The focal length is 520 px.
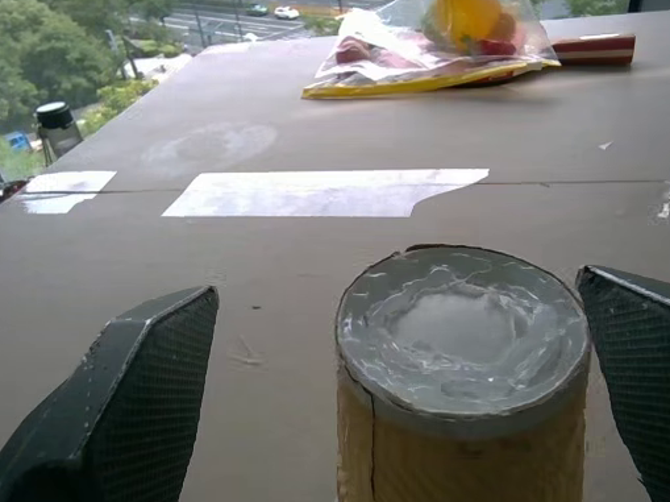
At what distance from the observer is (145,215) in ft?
1.165

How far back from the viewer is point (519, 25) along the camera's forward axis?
465 mm

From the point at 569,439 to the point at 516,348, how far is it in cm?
2.1

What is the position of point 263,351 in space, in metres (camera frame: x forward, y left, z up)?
(0.224, 0.030, -0.043)

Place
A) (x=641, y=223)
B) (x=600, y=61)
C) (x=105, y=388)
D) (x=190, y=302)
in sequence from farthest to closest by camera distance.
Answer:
(x=600, y=61) → (x=641, y=223) → (x=190, y=302) → (x=105, y=388)

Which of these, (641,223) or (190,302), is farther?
(641,223)

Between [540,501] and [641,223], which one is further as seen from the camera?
[641,223]

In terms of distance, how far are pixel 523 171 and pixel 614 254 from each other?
10.2 centimetres

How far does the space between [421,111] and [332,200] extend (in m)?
0.165

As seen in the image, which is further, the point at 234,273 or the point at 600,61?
the point at 600,61

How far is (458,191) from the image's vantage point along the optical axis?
0.326 metres

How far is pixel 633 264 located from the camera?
0.243 metres

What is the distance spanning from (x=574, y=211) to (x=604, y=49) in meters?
0.248

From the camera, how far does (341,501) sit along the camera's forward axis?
130 mm

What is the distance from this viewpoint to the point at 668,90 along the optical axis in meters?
0.419

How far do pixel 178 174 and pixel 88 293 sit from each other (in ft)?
0.484

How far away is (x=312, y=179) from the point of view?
1.196 ft

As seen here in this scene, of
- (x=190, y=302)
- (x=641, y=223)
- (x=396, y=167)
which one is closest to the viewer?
(x=190, y=302)

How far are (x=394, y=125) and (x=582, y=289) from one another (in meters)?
0.349

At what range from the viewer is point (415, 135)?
1.357 ft

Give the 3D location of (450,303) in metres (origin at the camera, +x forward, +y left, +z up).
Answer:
(0.114, -0.026, -0.012)

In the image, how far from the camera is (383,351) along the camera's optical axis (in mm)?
104

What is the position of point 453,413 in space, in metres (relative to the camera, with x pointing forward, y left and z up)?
(0.089, -0.021, -0.028)
